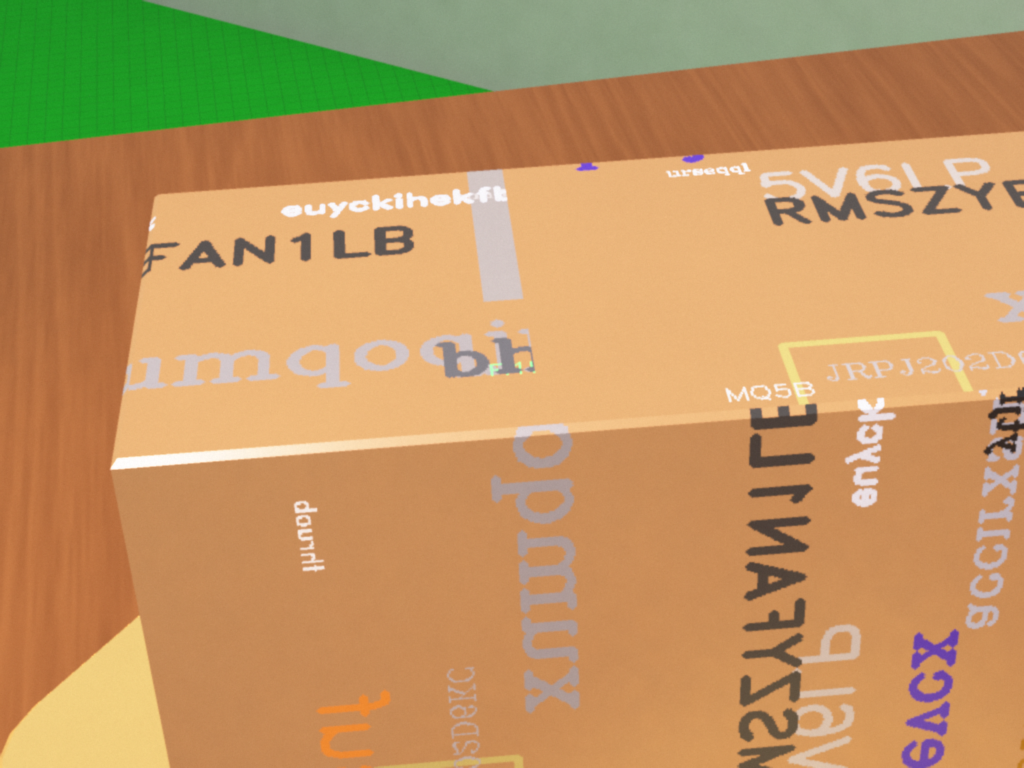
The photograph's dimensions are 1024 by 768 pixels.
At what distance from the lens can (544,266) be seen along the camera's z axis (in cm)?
23.8

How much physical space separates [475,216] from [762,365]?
51 millimetres

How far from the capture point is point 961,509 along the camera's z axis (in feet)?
0.721

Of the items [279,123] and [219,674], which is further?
[279,123]

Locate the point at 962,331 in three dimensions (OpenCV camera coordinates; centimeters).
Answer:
(5.3, -0.6, 22.2)

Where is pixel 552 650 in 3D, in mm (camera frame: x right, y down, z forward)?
(5, 32, 227)

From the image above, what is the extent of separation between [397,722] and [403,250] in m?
0.060

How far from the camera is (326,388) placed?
217 millimetres

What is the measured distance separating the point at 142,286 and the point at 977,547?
4.25 inches

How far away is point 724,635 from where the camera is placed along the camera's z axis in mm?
228

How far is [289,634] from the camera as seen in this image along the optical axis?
22.2 centimetres

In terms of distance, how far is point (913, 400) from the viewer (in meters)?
0.211

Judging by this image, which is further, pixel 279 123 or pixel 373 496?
pixel 279 123

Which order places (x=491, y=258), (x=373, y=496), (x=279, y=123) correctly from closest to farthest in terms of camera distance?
(x=373, y=496), (x=491, y=258), (x=279, y=123)

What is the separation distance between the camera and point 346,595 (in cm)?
22.0

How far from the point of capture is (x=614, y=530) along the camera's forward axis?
0.713ft

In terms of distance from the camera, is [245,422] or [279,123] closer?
[245,422]

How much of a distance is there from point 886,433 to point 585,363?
35mm

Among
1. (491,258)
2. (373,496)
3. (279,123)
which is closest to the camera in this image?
(373,496)

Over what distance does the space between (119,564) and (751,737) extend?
0.219 meters

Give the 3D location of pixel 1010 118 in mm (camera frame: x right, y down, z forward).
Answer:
(156, -83, 587)

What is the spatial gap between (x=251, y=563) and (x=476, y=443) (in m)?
0.030

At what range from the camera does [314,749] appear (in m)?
0.233
